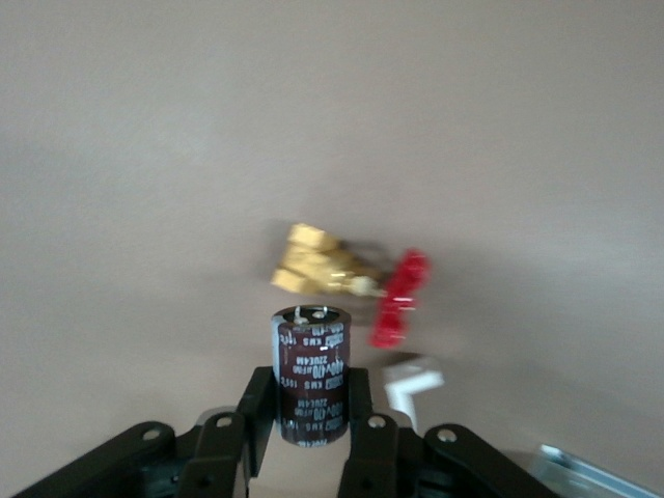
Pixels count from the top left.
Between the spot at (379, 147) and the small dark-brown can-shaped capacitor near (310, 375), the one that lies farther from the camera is the spot at (379, 147).
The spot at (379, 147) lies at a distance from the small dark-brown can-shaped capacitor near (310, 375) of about 132 millimetres.
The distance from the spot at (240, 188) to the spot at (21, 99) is 127 millimetres.
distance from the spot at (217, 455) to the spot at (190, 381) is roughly 145 millimetres
